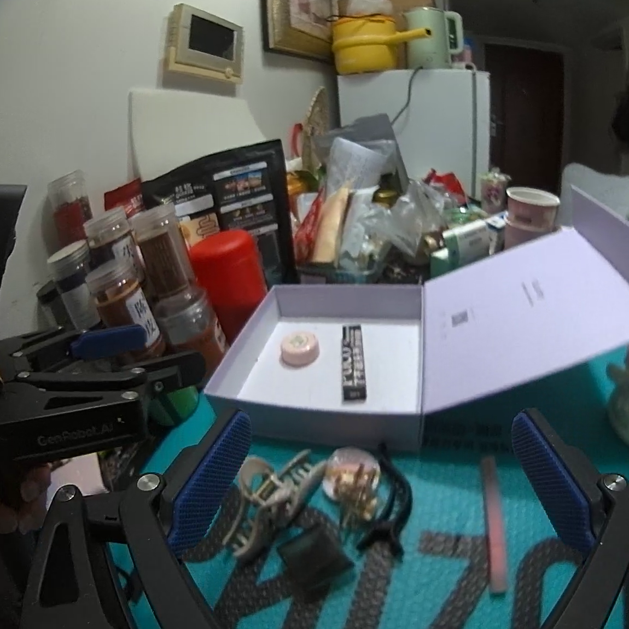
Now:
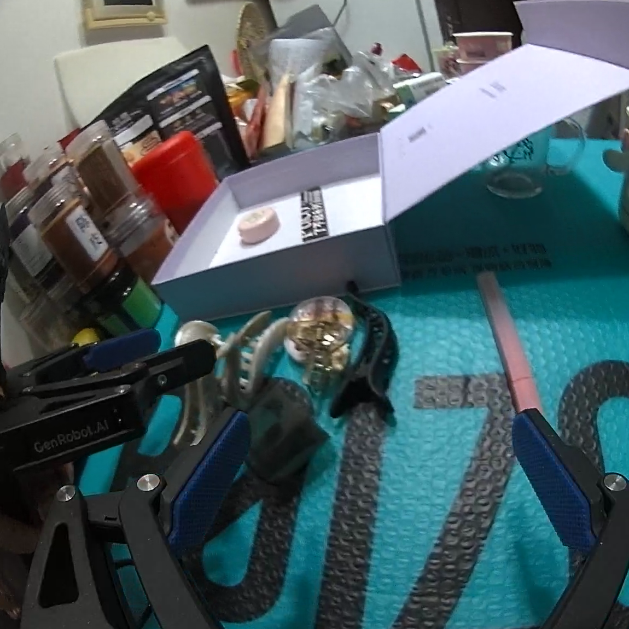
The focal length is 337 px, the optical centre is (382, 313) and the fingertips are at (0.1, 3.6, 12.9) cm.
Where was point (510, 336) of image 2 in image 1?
[496, 511]
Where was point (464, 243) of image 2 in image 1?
[476, 420]
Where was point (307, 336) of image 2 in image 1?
[344, 484]
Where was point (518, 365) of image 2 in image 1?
[497, 534]
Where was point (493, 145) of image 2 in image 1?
[524, 370]
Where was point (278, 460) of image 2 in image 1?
[308, 570]
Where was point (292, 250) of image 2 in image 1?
[336, 413]
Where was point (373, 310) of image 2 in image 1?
[396, 470]
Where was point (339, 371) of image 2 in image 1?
[368, 520]
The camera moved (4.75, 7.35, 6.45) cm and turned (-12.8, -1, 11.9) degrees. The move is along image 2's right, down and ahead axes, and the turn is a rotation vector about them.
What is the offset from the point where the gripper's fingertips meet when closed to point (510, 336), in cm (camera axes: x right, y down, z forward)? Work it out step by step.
In image 1: (496, 511)
Lens distortion: too large to triangulate
Estimated depth ≈ 19.6 cm
Right of the camera ≈ 7.9 cm
Down from the camera ≈ 1.4 cm
From the fingertips = (right, down, depth) - fingertips = (7.9, 1.4, 19.6) - (0.1, 3.6, 12.9) = (7.8, -2.2, 6.7) cm
Would the fingertips close on that exact spot? no
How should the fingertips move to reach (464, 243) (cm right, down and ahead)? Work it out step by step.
In image 1: (476, 420)
Lens distortion: too large to triangulate
Estimated depth ≈ 28.3 cm
Right of the camera ≈ 7.2 cm
Down from the camera ≈ -6.0 cm
From the fingertips = (right, down, depth) - fingertips = (7.2, -6.0, 28.3) - (0.1, 3.6, 12.9) = (7.1, -9.6, 15.4) cm
Would the fingertips close on that exact spot? no
